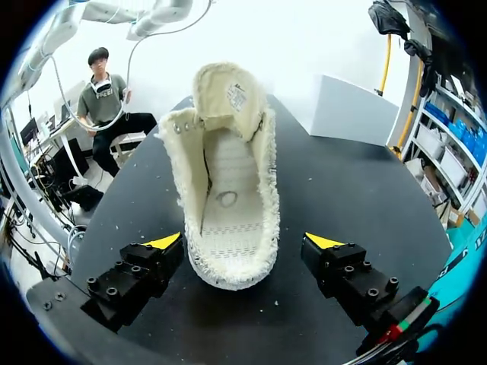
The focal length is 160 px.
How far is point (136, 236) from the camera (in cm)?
13.8
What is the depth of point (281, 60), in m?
1.152
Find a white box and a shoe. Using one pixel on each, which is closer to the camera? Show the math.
White box: pixel (358, 110), depth ≈ 28.0 cm
Shoe: pixel (228, 183), depth ≈ 19.2 cm
Depths: 19.2 < 28.0
Closer: shoe
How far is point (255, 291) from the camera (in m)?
0.111
